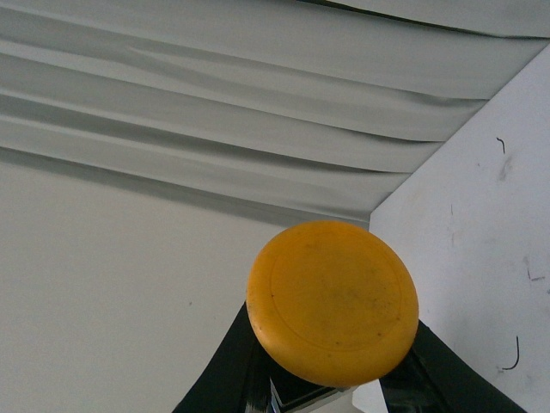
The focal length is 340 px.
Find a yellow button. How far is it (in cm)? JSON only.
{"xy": [333, 301], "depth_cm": 6.9}
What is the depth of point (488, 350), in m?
0.40
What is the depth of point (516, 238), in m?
0.39
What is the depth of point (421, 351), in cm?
6.8
